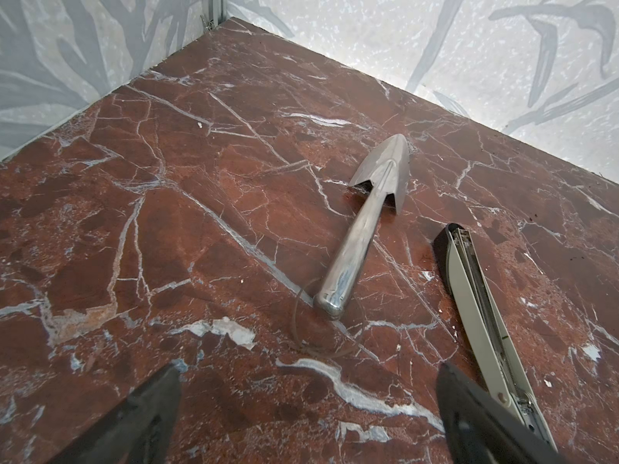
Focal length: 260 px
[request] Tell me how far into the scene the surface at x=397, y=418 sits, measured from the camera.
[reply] 17.9 cm.
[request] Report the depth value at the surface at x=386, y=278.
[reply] 24.1 cm.
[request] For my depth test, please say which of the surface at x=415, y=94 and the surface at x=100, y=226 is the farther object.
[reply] The surface at x=415, y=94.
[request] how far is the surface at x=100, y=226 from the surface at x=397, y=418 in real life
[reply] 25.3 cm.
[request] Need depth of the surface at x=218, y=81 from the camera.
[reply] 34.0 cm.
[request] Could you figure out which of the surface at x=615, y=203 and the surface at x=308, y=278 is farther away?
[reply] The surface at x=615, y=203.
